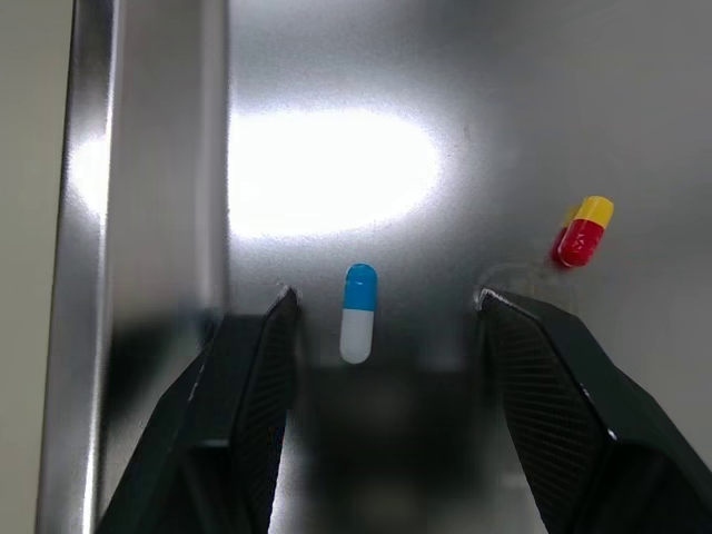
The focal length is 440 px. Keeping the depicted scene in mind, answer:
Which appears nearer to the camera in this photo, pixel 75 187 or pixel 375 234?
pixel 75 187

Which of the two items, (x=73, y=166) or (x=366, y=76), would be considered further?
(x=366, y=76)

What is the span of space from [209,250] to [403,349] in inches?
2.05

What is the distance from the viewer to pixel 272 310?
8.7cm

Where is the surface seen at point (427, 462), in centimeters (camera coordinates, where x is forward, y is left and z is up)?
(10.1, -1.6, -4.5)

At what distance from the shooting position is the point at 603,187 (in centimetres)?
11.3

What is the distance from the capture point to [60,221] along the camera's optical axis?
3.40 inches

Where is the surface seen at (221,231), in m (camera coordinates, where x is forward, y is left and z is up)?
(0.105, 0.033, 0.009)

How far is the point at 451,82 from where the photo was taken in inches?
4.59

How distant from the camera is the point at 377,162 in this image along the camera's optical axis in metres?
0.112

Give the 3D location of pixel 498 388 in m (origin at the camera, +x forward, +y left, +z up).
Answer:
(0.103, -0.034, -0.028)

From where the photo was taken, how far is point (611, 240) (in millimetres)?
111

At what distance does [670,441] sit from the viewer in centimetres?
5.7

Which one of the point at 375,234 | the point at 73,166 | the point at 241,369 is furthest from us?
the point at 375,234

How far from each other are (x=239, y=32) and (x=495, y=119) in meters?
0.073

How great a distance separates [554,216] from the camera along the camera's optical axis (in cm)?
11.2

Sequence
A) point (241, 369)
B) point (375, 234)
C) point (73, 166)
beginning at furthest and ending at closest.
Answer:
point (375, 234), point (73, 166), point (241, 369)

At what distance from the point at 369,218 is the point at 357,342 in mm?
31

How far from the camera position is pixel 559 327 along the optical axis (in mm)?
73

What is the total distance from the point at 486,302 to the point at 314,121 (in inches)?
2.50

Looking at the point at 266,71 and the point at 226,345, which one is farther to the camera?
the point at 266,71

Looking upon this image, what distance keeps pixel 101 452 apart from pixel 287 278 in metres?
0.051

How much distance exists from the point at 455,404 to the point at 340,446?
0.095ft
